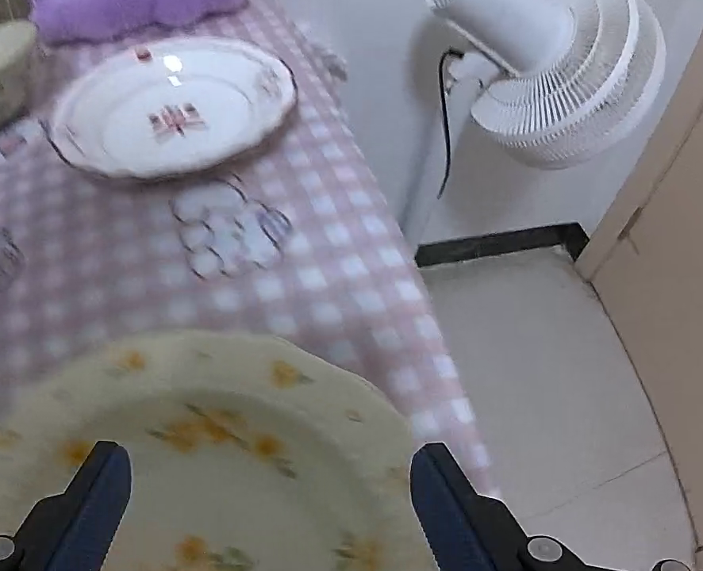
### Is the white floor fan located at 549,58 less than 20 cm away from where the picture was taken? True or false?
False

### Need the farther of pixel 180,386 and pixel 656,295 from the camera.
Pixel 656,295, I'd say.

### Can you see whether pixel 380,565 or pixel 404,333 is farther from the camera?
Pixel 404,333, it's more distant.

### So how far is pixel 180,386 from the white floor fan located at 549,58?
Around 50.5 cm, point to point.

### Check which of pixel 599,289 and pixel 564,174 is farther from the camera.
I'd go with pixel 599,289.

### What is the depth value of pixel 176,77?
It's about 34.9 cm away.

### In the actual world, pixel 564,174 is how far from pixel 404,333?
~93.3 cm

